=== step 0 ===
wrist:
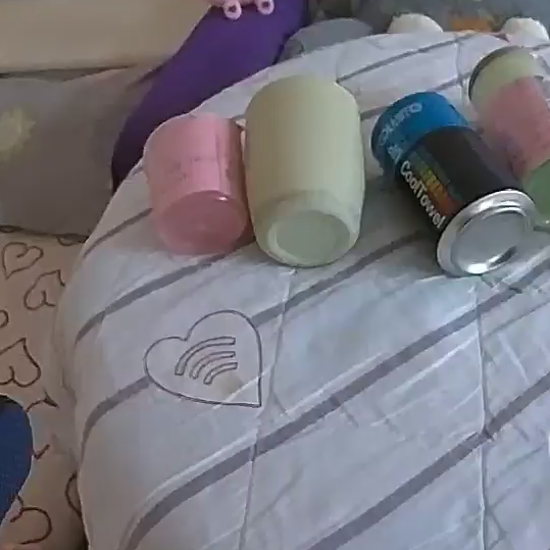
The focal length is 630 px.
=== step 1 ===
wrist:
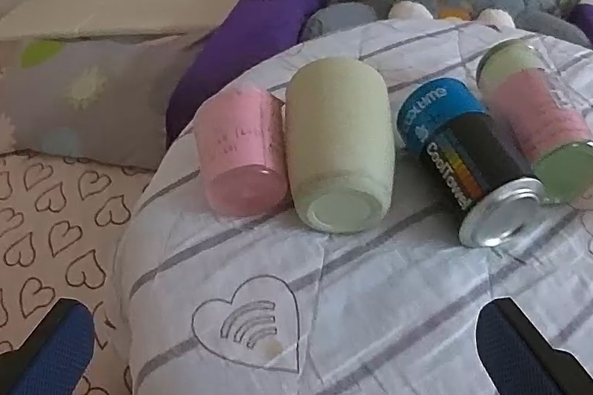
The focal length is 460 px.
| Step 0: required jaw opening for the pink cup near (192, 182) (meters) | 0.058 |
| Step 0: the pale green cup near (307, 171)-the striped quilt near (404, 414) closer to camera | striped quilt |
